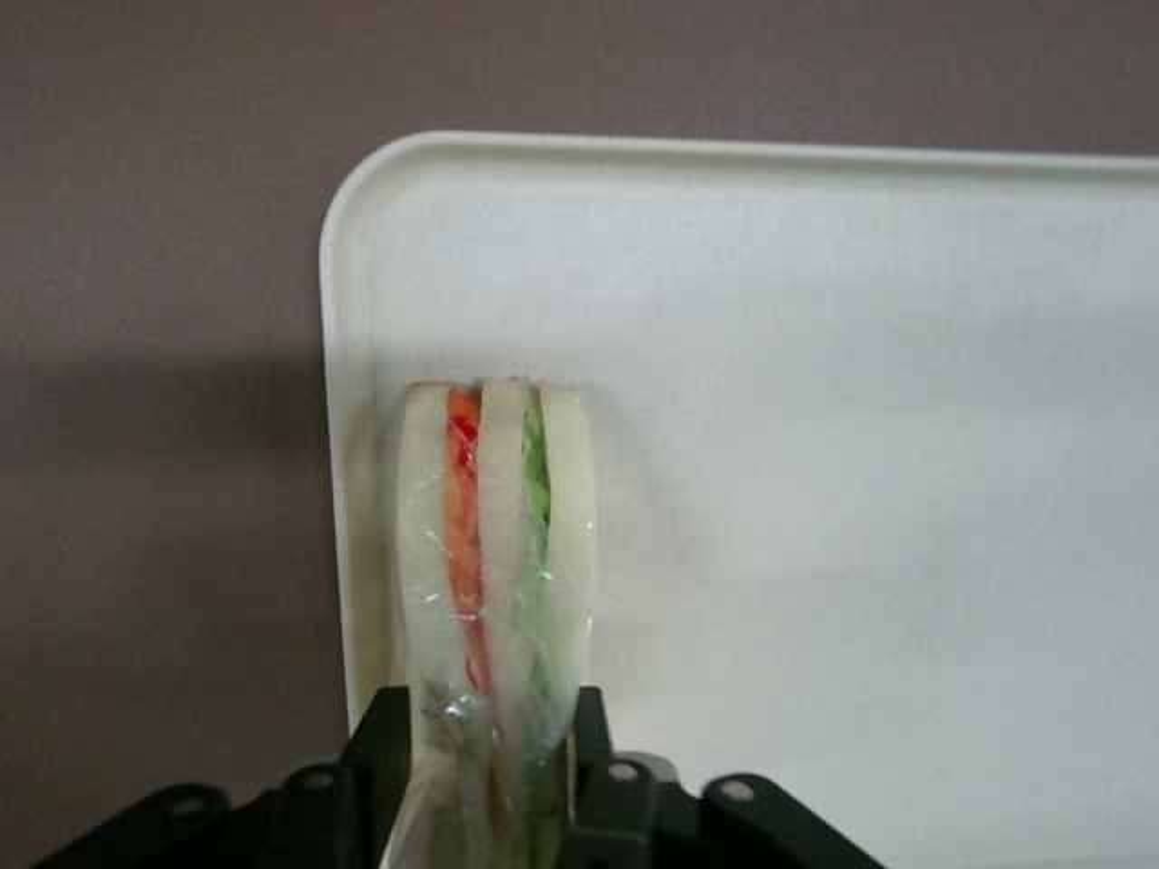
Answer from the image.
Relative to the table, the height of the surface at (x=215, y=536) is 0.0 cm.
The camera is 20.9 cm above the table.
